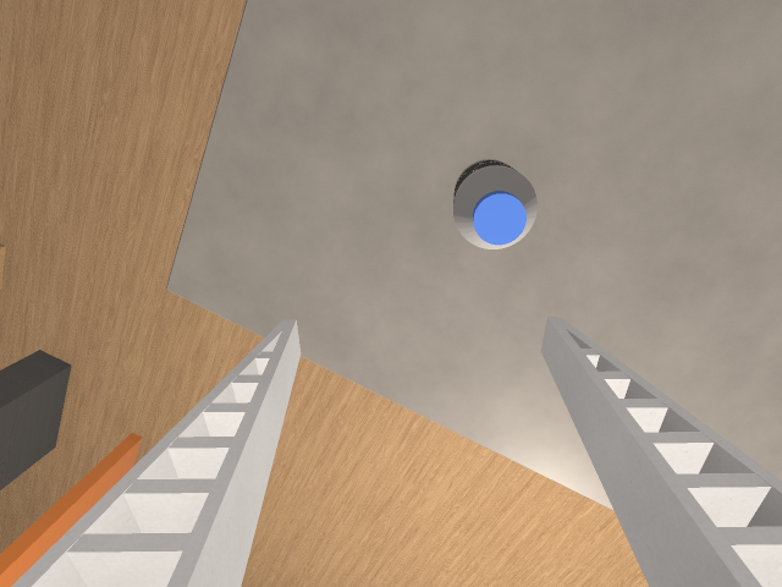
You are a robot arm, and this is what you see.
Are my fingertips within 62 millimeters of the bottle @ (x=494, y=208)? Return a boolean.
False

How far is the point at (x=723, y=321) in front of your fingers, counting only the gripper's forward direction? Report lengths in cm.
19.5 centimeters

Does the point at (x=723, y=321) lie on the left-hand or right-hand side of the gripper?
Right

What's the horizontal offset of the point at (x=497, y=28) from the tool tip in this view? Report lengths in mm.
Right by 71 millimeters

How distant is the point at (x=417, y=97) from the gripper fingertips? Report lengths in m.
0.264 meters

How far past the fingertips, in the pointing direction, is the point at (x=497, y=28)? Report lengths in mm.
257 millimeters

